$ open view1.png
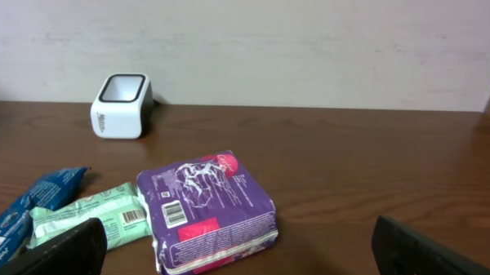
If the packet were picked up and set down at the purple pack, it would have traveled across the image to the right.
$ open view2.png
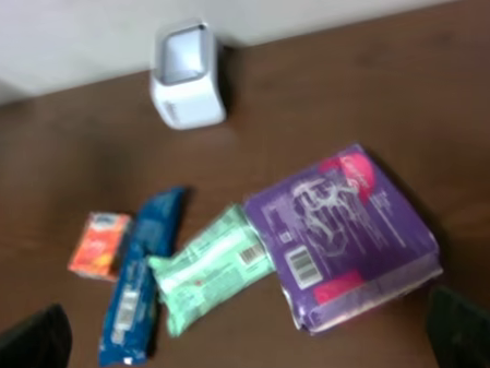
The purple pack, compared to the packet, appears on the right side in the image.
